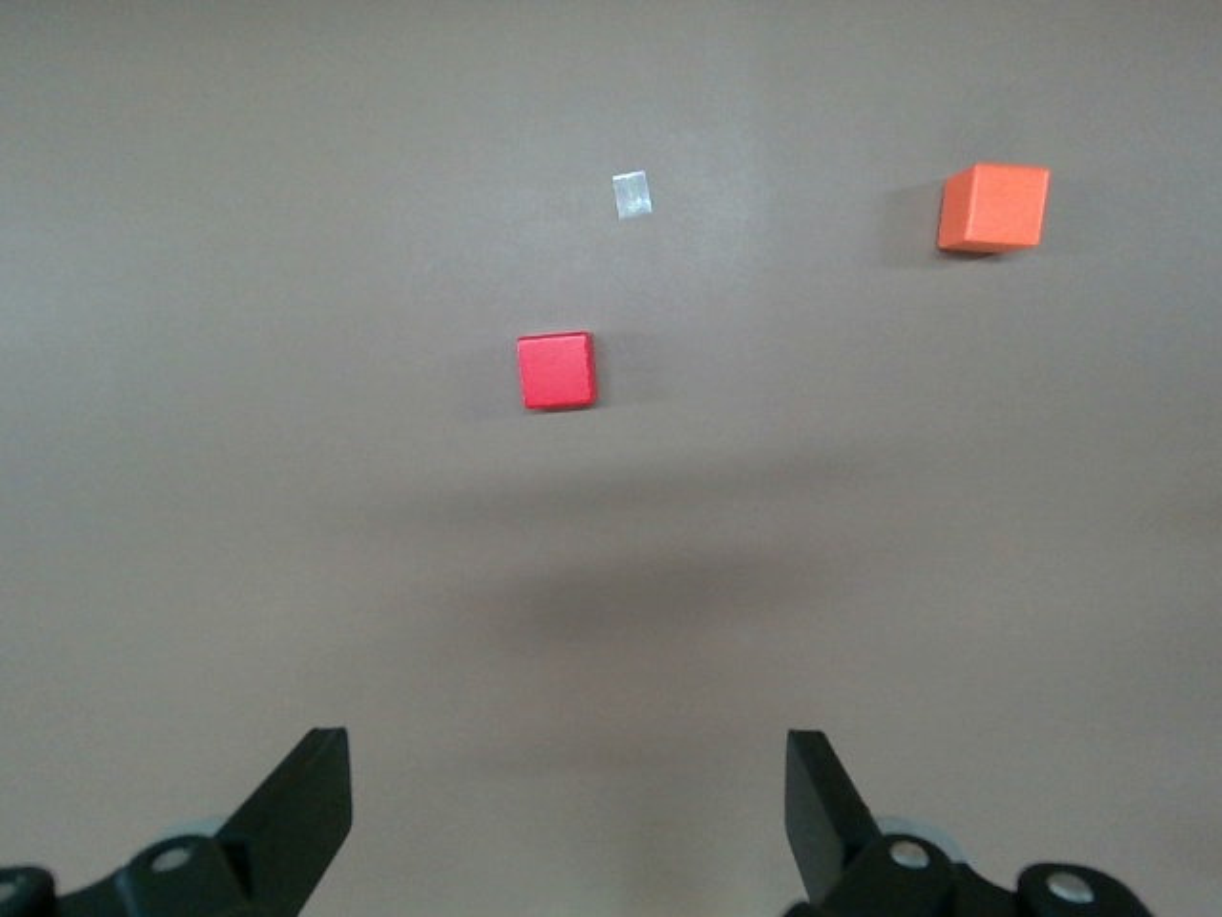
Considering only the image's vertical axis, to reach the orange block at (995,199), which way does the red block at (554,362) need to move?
Up.

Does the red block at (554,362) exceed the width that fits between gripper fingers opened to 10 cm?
No.

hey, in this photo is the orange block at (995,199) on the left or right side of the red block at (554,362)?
Right.

